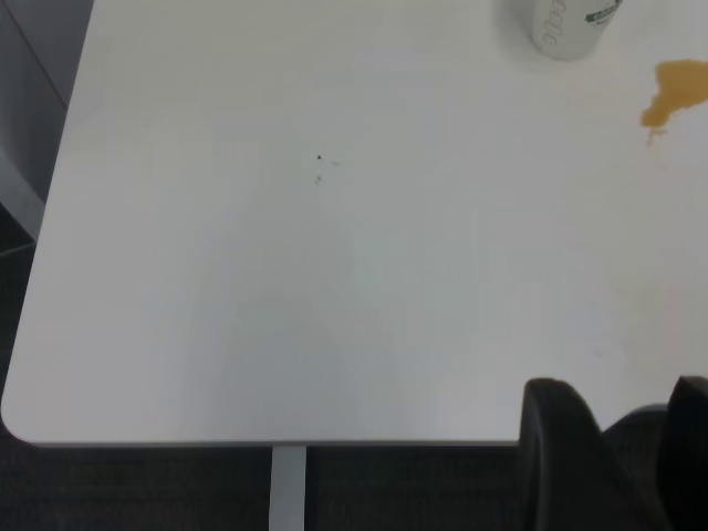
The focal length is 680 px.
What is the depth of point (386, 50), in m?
0.622
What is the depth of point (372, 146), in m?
0.575
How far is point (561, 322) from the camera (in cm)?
50.1
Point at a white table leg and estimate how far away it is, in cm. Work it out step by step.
Position in the image: (283, 483)
Edges: (271, 487), (304, 488)
Size in the image = sqrt((304 - 271)^2 + (488 - 487)^2) = 33 px
Real size ≈ 6.7 cm
Depth = focal length * real size / size in the image = 680 * 6.7 / 33 = 138.1 cm
